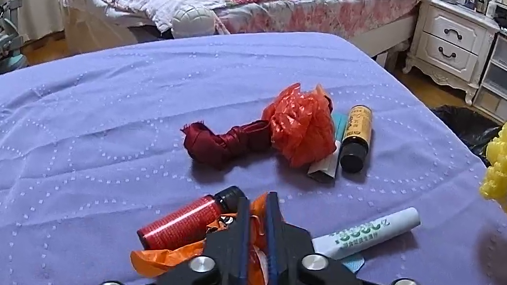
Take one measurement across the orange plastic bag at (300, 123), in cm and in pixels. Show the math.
True size ≈ 4.5 cm
Edges: (271, 135), (330, 113)
Size in pixels = √((330 − 271)² + (135 − 113)²) = 63 px
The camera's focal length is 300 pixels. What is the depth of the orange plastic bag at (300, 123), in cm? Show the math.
Depth = focal length × true size ÷ size in pixels = 300 × 4.5 ÷ 63 = 21.4 cm
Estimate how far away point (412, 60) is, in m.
1.72
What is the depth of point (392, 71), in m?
1.79
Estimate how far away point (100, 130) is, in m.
0.25
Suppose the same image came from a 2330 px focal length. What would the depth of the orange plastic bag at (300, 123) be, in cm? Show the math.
Depth = focal length × true size ÷ size in pixels = 2330 × 4.5 ÷ 63 = 166.4 cm
